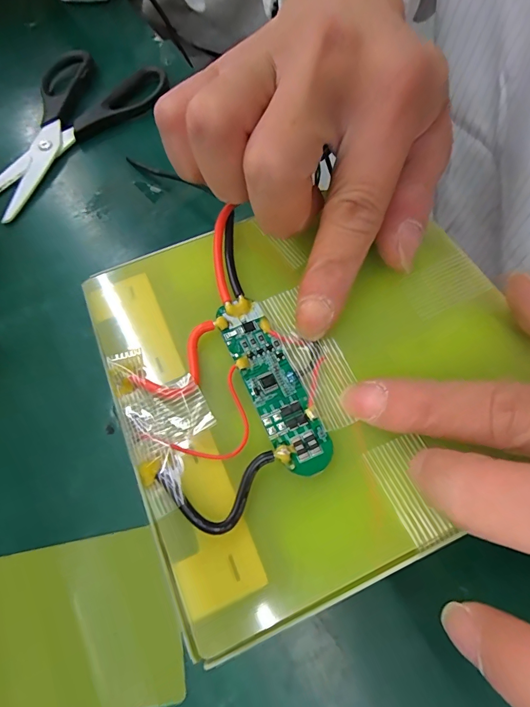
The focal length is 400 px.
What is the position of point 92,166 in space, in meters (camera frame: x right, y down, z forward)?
(-0.135, -0.145, 0.301)

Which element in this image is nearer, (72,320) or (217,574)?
(217,574)

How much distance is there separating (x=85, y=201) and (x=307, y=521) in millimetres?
268

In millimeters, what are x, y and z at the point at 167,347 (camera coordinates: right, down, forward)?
(-36, -2, 144)

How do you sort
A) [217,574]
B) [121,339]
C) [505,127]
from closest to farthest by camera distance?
[217,574]
[121,339]
[505,127]

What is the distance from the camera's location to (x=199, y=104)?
0.112 m

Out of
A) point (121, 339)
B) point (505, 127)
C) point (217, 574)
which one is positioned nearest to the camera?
point (217, 574)

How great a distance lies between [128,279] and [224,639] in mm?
126

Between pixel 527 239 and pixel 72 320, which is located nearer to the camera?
pixel 527 239

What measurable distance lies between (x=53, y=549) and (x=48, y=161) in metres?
0.271

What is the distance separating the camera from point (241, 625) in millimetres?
106

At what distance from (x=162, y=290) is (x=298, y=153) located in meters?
0.073

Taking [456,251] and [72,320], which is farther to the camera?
[72,320]

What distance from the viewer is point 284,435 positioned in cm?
12.6

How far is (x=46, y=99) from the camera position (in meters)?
0.316

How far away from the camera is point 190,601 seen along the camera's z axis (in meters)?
0.109

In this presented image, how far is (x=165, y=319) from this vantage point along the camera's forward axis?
0.493ft

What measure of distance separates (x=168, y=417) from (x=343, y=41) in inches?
5.10

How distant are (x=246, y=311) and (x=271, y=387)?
32 millimetres

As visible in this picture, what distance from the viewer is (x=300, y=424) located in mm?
128

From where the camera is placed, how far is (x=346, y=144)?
132mm

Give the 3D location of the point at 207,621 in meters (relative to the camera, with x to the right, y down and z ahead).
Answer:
(-0.016, 0.072, 0.106)

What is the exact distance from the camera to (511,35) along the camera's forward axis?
7.59 inches
